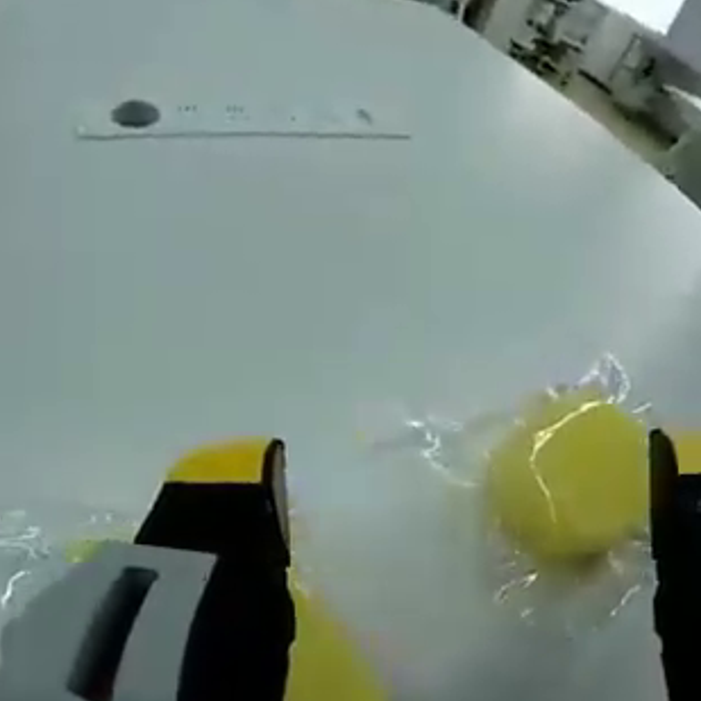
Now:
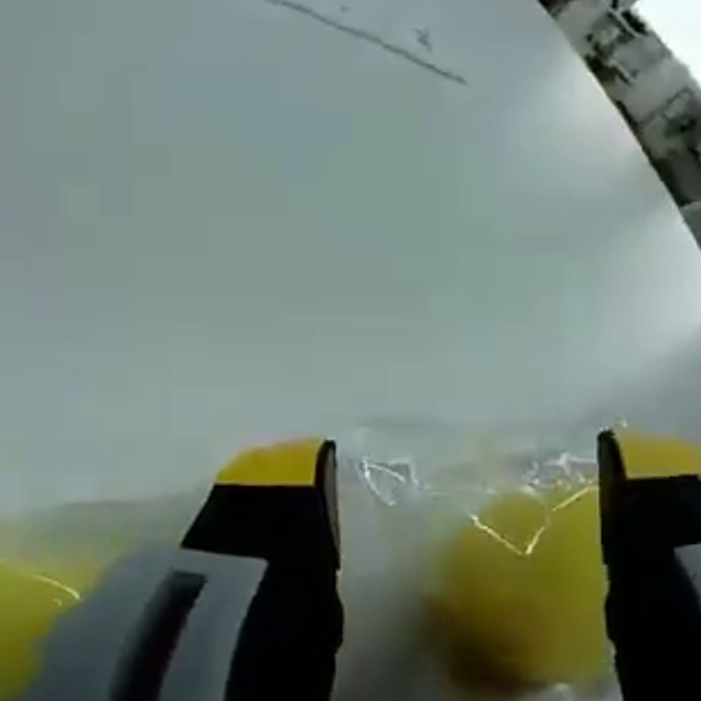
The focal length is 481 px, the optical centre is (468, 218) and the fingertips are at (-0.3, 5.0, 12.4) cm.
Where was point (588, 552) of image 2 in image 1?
[623, 453]
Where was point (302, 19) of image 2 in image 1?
[261, 142]
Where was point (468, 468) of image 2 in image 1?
[497, 410]
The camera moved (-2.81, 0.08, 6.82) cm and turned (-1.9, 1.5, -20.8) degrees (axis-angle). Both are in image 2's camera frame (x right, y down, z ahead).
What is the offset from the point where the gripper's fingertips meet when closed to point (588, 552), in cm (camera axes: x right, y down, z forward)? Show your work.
Match in image 1: (623, 453)
Lens distortion: too large to triangulate
Depth ≈ 17.2 cm
Right of the camera ≈ 5.4 cm
Down from the camera ≈ 14.9 cm
Offset = (right, down, depth) − fingertips = (5.4, 14.9, 17.2) − (-0.3, 5.0, 12.4) = (5.7, 9.9, 4.8) cm
Between the fingers? no
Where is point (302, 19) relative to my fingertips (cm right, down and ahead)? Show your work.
Match in image 1: (261, 142)
Lens distortion: too large to triangulate
Depth ≈ 26.3 cm
Right of the camera ≈ -10.1 cm
Down from the camera ≈ -12.1 cm
Offset = (right, down, depth) − fingertips = (-10.1, -12.1, 26.3) − (-0.3, 5.0, 12.4) = (-9.8, -17.1, 13.9) cm
Between the fingers? no
